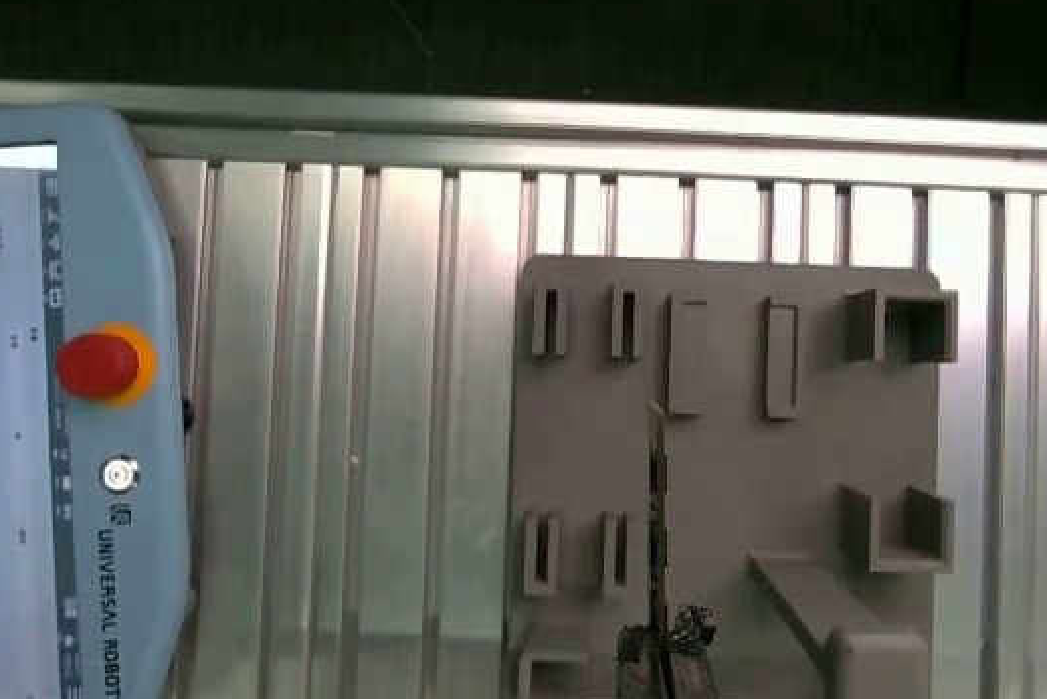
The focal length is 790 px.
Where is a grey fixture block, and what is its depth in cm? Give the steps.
Position in the image: (812, 519)
Edges: (511, 492), (950, 507)
Apparent span = sqrt((950 - 511)**2 + (507 - 492)**2) = 439 px
True span ~ 20.3 cm
Distance = focal length * true span / apparent span = 790 * 20.3 / 439 = 36.5 cm
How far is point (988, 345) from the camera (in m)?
0.393
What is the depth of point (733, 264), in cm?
38.5
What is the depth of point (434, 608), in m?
0.384
